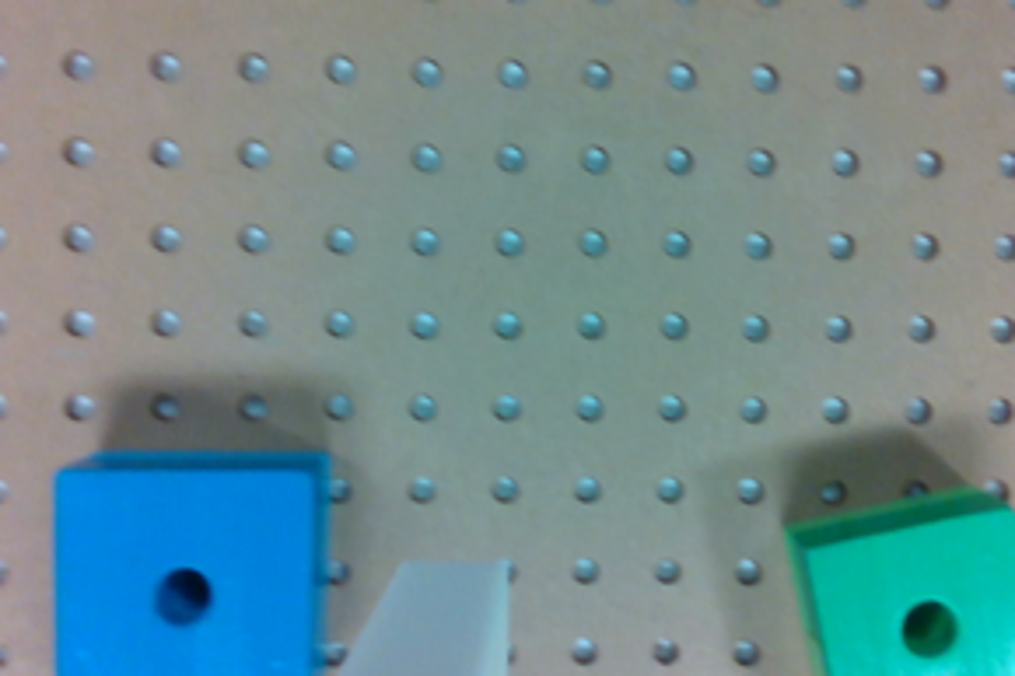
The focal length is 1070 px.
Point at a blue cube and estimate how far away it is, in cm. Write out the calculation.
Pixel: (194, 555)
Opposite edges: (57, 586), (320, 586)
Apparent span = 320 - 57 = 263 px
Real span ≈ 7.0 cm
Depth = focal length × real span / apparent span = 1070 × 7.0 / 263 = 28.5 cm
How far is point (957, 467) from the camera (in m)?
0.333
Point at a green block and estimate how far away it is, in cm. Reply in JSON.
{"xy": [911, 586], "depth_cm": 30.3}
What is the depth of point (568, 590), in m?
0.330
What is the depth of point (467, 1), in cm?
31.9
